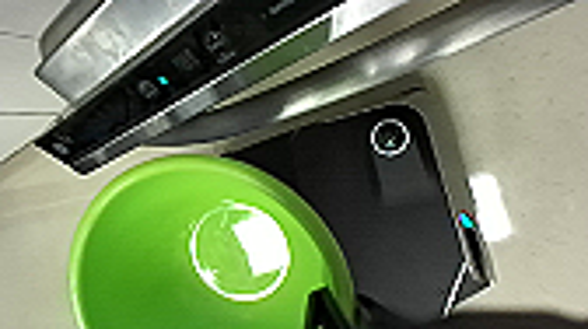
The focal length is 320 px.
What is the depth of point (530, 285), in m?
0.652
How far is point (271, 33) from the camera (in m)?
0.264
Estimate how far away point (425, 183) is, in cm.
45.3
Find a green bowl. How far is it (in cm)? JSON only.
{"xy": [208, 253], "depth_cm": 19.2}
